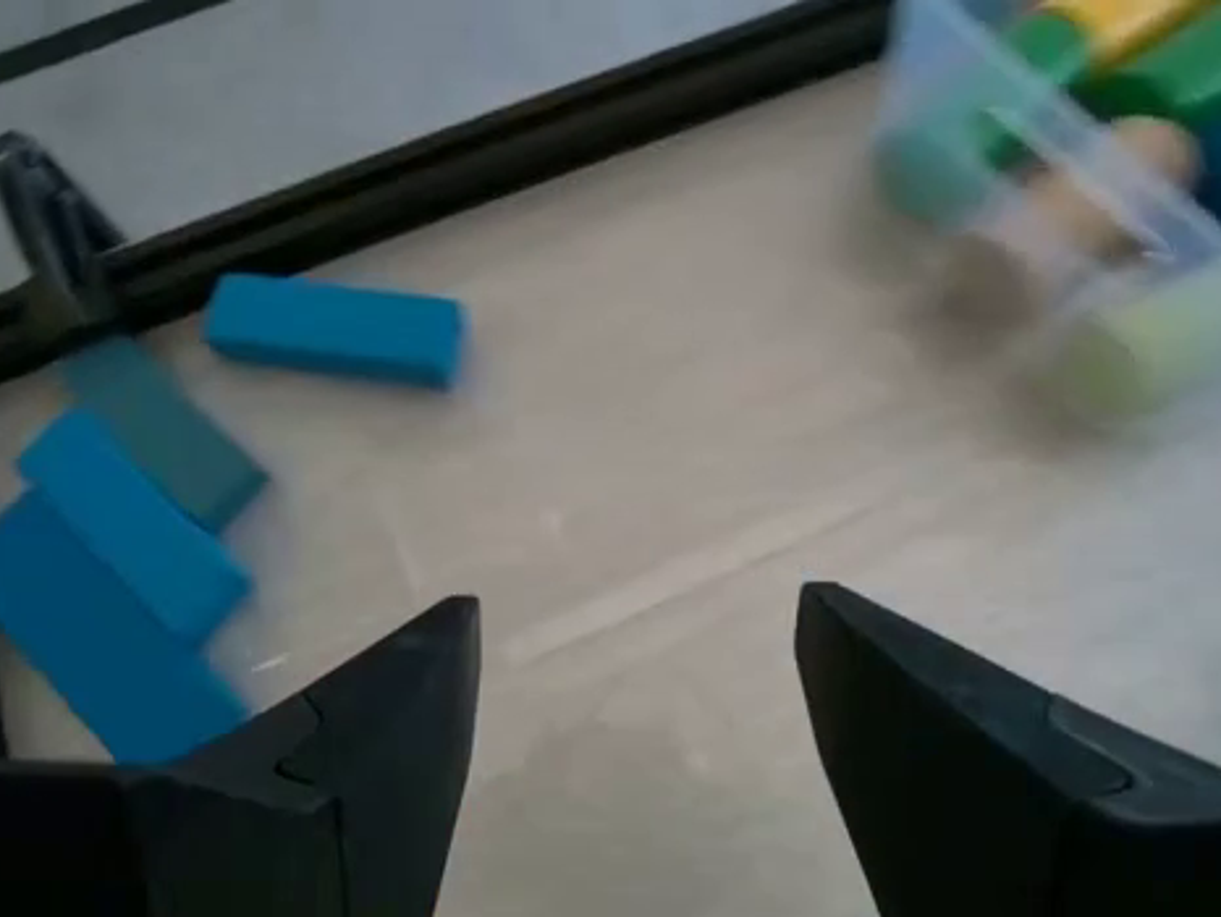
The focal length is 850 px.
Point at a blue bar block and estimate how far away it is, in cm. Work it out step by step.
Position in the image: (166, 559)
Edge pixels: (99, 559), (161, 499)
Apparent size = sqrt((161 - 99)^2 + (559 - 499)^2) = 86 px
Actual size: about 2.3 cm
Distance = focal length * actual size / apparent size = 850 * 2.3 / 86 = 22.7 cm
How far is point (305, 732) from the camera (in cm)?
6.4
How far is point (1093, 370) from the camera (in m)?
0.22
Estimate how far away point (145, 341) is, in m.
0.27
